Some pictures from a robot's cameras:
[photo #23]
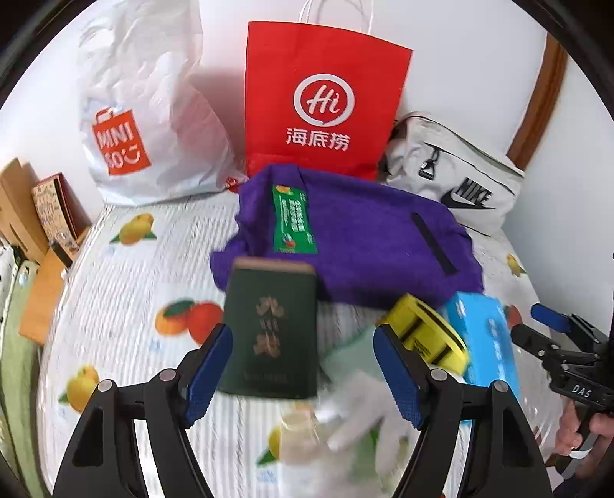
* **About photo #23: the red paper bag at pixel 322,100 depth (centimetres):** 26.8
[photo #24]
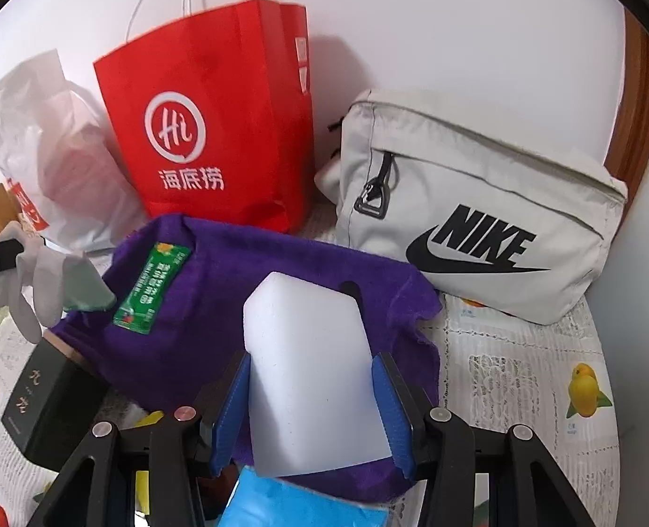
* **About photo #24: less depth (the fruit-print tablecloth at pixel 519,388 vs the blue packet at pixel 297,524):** blue packet
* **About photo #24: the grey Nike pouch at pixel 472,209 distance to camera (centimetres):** 22.5
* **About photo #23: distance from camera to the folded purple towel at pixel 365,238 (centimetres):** 32.9
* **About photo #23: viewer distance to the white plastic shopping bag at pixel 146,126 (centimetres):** 19.2
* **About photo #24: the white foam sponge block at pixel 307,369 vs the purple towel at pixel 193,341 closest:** white foam sponge block
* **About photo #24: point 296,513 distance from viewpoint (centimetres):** 10.8
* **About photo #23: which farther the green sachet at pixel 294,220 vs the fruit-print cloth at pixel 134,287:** green sachet
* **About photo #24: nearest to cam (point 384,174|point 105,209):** point 384,174
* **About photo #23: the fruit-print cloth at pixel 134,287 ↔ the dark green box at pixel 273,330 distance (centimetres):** 19.5
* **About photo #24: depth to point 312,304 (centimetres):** 12.0
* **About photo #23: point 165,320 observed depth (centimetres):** 22.2
